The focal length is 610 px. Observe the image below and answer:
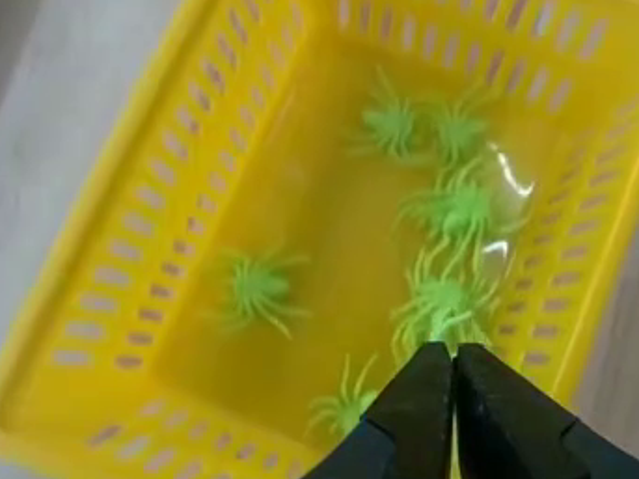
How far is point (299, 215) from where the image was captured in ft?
0.613

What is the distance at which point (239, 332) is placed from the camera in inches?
7.14

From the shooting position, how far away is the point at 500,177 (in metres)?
0.181

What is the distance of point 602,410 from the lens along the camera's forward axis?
0.564 ft

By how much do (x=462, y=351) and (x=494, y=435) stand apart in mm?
25

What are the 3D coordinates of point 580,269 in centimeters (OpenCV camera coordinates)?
(6.1, 0.7, 13.4)

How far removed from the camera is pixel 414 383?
8.4cm

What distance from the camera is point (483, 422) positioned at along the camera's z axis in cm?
7.6

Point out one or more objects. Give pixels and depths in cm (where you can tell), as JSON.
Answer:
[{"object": "yellow mesh basket", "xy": [136, 284]}, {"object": "light green spider trinket", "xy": [435, 308], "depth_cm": 17.2}]

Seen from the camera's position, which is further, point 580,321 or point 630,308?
point 630,308

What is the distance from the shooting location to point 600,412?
0.172 meters

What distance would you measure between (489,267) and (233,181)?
0.263ft

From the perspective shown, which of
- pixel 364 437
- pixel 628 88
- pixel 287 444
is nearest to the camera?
pixel 364 437

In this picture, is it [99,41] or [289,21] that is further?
[99,41]

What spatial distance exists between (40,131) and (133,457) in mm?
117

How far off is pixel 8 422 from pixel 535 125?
0.159 m

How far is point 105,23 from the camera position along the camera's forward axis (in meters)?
0.211

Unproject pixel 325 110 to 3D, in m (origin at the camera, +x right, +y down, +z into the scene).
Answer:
(0.002, -0.040, 0.192)
